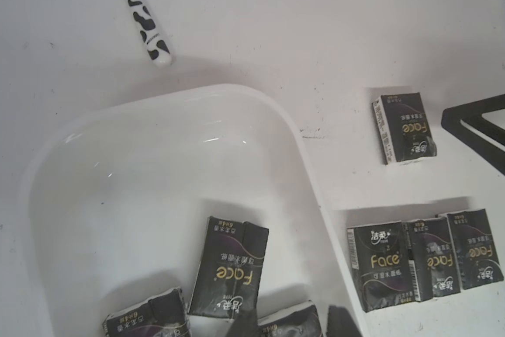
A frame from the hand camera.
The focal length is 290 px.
### Measure the width of the box at pixel x=406, y=140 from the image. Reply in plain English.
Around 51mm across.

### Estimate depth: the black-and-white handle. Reply in plain English.
Close to 259mm.

### Find the distance between the black-and-white handle at pixel x=147, y=27 and the box at pixel x=406, y=140. Reply in plain English.
Approximately 262mm.

